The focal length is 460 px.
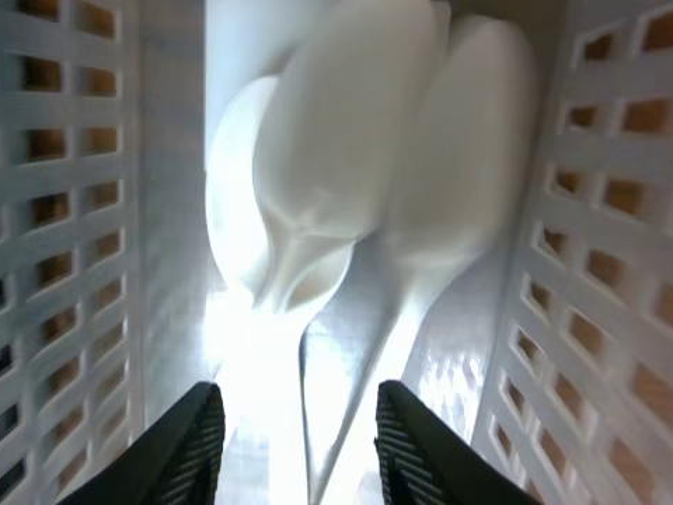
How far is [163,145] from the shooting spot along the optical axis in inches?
4.67

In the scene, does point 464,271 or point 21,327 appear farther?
point 464,271

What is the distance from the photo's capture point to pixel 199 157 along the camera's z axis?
0.384 feet

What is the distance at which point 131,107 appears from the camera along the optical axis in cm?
11.6

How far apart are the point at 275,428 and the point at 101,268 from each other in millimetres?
72

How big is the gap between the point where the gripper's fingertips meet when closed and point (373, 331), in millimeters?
45

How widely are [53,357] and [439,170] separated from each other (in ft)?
0.35

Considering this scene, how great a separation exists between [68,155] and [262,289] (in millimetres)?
60

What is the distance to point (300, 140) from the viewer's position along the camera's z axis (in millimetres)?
113

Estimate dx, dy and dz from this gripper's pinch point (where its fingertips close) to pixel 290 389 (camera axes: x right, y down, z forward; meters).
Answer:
(-0.004, 0.007, 0.044)

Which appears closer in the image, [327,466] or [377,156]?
[377,156]

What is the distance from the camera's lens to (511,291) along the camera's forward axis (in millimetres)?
128

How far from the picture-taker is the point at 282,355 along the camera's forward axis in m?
0.13

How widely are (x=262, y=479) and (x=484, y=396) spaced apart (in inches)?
3.00

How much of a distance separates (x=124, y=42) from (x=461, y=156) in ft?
0.30

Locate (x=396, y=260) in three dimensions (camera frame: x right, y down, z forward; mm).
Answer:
(16, 2, 127)

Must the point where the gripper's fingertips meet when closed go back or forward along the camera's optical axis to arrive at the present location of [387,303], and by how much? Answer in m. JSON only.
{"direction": "forward", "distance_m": 0.036}

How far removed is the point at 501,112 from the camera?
0.12m

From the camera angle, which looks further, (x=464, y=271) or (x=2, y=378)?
(x=464, y=271)

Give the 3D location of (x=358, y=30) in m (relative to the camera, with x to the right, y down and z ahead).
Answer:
(0.005, -0.052, 0.106)

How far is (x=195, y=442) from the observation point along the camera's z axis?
0.240 ft

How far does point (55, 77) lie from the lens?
92 millimetres

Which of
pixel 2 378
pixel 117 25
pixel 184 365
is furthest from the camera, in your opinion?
pixel 184 365

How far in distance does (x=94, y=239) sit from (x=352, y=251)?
0.226 feet

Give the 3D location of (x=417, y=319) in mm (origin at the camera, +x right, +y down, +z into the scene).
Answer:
(22, 19, 132)

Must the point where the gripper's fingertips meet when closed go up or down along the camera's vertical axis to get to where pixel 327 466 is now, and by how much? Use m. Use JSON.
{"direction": "down", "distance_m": 0.034}

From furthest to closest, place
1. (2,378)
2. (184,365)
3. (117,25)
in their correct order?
(184,365)
(117,25)
(2,378)
